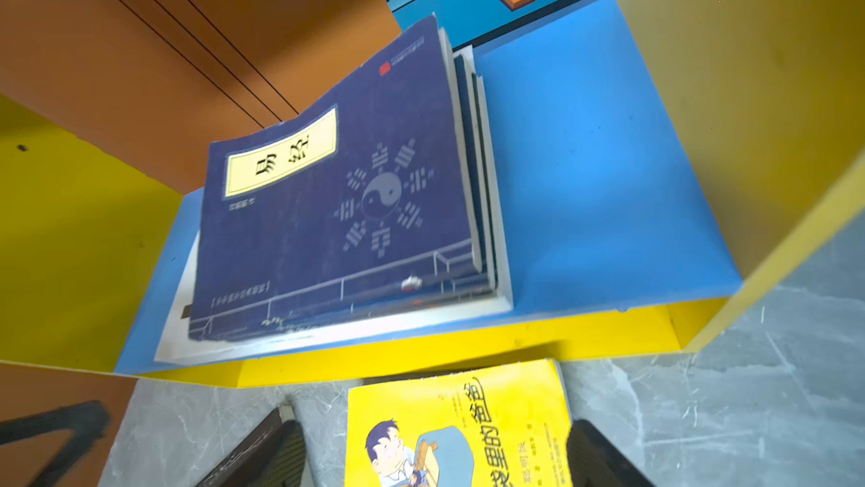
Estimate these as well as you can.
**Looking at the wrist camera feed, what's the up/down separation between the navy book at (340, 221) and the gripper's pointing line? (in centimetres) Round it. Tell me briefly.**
3 cm up in the tool frame.

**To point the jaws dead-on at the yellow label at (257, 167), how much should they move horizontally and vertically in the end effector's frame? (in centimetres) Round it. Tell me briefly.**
Roughly 11 cm to the left and 4 cm up.

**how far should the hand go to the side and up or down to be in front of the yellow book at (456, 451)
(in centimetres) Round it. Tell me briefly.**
Roughly 2 cm to the right and 18 cm down.

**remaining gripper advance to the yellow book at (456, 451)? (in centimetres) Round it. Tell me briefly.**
That'd be 11 cm.

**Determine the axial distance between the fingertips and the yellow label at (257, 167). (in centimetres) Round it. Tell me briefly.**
Around 15 cm forward.

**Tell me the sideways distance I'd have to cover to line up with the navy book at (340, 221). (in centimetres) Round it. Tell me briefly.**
5 cm to the left, more or less.

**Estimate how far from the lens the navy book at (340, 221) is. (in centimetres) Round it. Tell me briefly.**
Maybe 16 cm.

